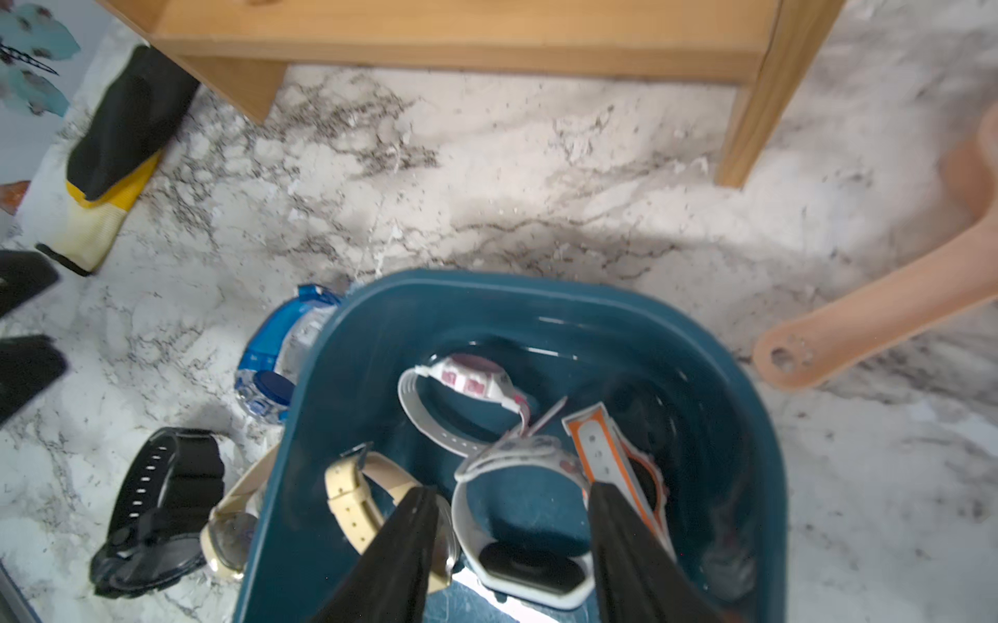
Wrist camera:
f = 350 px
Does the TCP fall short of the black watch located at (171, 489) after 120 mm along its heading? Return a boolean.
false
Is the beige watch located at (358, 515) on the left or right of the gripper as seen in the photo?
left
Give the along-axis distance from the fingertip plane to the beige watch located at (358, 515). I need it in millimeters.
26 mm
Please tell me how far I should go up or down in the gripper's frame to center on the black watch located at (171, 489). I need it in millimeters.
83 mm down
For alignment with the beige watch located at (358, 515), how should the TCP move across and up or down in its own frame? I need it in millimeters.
57 mm left, then 42 mm down
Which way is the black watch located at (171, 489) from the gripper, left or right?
left
